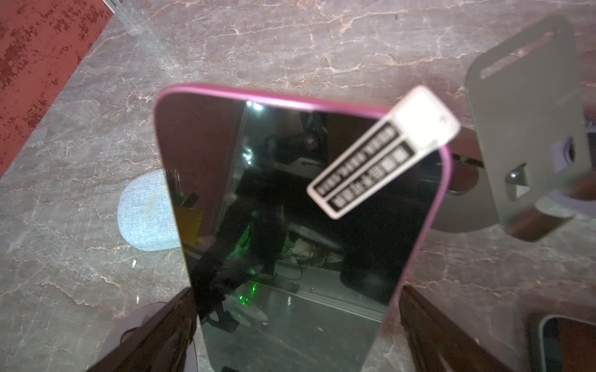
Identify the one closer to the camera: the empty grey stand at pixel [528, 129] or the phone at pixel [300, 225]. The phone
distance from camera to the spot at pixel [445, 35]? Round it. 21 centimetres
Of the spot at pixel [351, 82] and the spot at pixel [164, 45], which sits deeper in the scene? The spot at pixel [164, 45]
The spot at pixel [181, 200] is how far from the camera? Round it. 6 centimetres
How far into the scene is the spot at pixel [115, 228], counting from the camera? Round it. 20 centimetres
